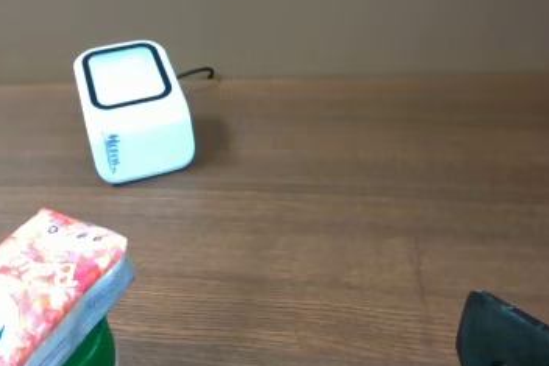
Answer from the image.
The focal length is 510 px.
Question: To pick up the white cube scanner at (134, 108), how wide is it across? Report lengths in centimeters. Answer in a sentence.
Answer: The width across the white cube scanner at (134, 108) works out to 8.7 centimeters.

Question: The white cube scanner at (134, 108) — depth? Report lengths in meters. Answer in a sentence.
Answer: The white cube scanner at (134, 108) is at a depth of 0.432 meters.

